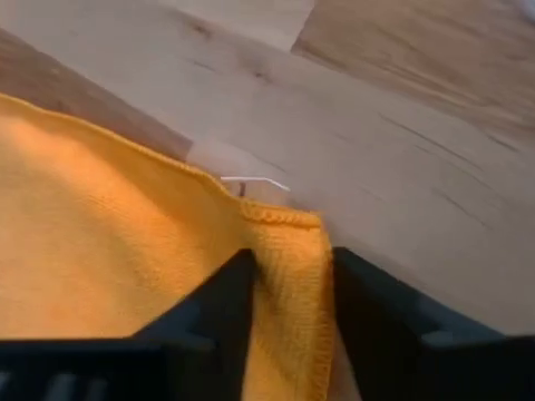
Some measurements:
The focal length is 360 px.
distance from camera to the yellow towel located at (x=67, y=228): 14.3 cm.
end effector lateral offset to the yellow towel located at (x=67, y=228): Left by 8.8 cm.
